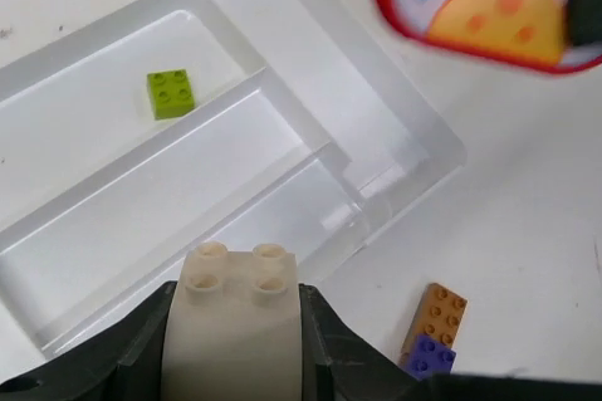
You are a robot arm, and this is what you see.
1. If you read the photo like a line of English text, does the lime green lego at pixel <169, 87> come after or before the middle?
before
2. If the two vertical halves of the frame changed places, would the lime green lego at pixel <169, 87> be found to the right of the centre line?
yes
